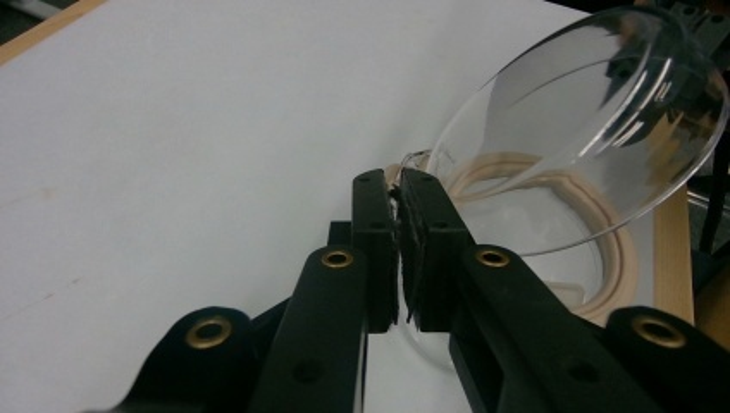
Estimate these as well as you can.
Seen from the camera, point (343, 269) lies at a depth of seven centimetres.
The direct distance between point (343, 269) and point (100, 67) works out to thirty-four centimetres.
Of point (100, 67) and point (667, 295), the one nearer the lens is point (667, 295).
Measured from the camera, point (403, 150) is twenty-eight centimetres away.
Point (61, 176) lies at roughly twenty-four centimetres from the camera.
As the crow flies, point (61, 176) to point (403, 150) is twenty-three centimetres.
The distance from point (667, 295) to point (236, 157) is thirty centimetres.
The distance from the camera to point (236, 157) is twenty-seven centimetres.
